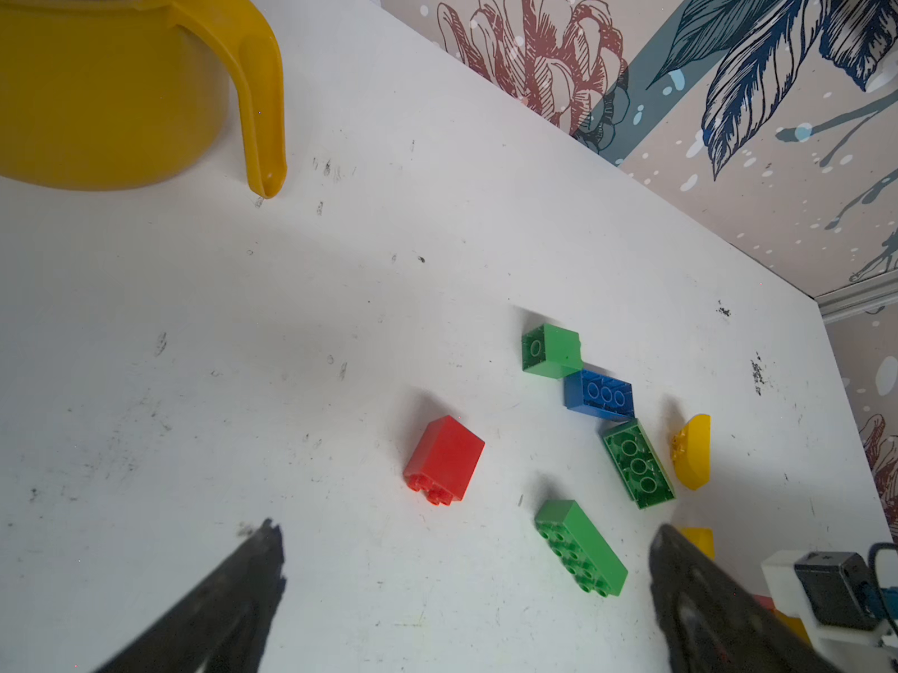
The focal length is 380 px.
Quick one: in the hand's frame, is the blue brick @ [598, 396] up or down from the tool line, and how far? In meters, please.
down 0.109 meters
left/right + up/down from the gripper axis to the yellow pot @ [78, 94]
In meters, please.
left 0.163 meters, up 0.099 meters
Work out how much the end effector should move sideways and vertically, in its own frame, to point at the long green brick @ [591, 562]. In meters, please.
right 0.088 meters, down 0.164 meters
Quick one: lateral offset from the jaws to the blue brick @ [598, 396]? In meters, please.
right 0.117 meters
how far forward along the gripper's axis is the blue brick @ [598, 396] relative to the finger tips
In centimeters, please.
~20.6 centimeters
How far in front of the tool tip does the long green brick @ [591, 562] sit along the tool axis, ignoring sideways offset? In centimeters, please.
~10.2 centimeters
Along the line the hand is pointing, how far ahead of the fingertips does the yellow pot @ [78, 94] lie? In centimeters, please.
~12.3 centimeters
